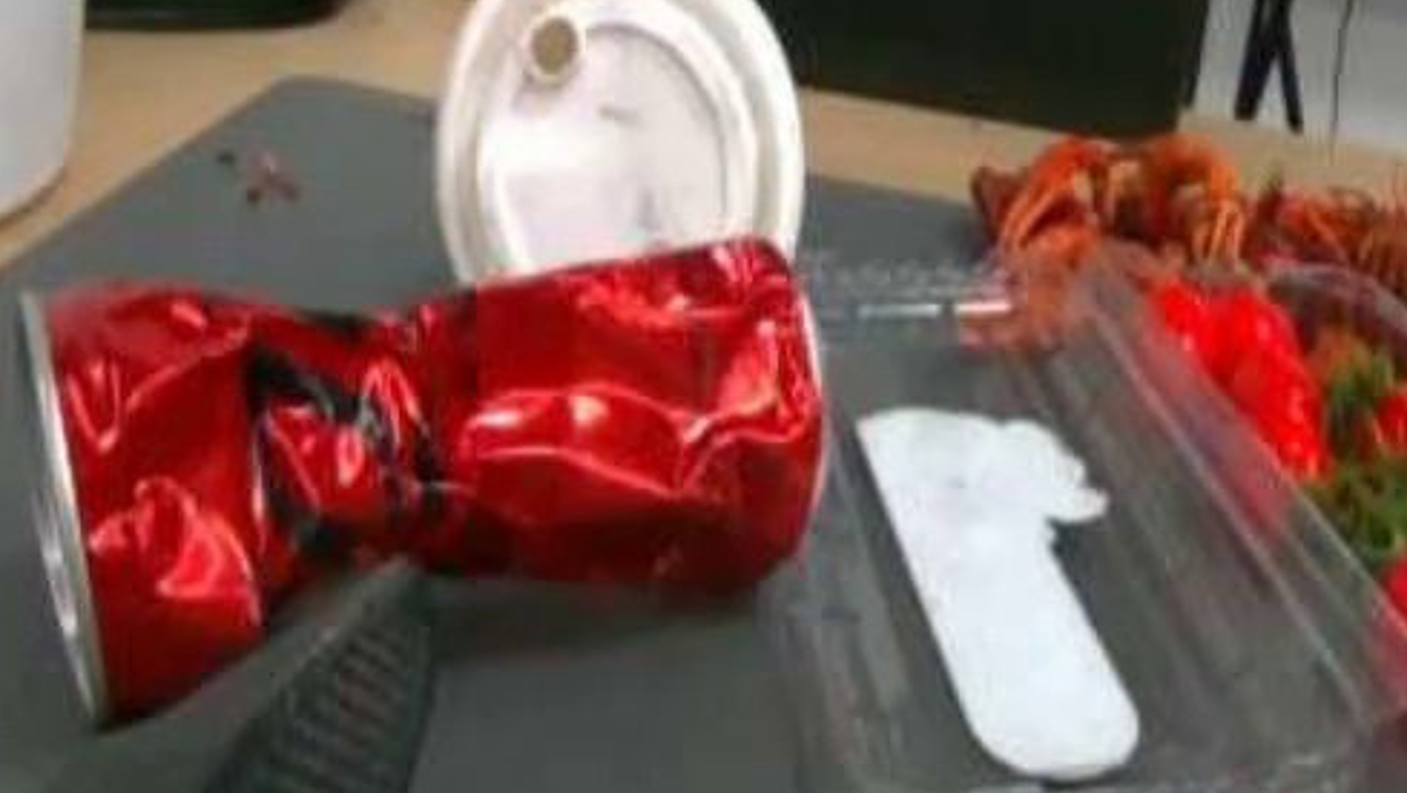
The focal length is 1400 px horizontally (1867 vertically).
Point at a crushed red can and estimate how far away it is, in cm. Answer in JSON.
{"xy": [607, 423], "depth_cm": 25.0}
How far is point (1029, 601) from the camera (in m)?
0.299
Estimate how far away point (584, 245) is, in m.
0.323
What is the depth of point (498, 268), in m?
0.322
